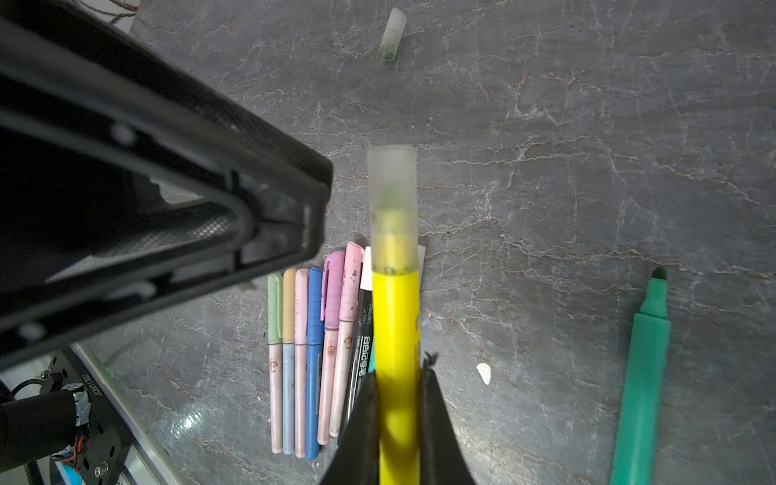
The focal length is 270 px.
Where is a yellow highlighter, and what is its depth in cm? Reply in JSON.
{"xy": [402, 347], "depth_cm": 7.9}
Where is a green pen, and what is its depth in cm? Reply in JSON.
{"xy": [650, 334], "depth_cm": 14.3}
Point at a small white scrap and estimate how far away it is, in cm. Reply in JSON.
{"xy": [483, 367], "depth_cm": 18.2}
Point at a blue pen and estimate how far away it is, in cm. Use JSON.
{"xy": [316, 275], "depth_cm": 23.0}
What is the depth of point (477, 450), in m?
0.177
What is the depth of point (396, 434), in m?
0.072
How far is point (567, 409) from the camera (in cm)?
16.2
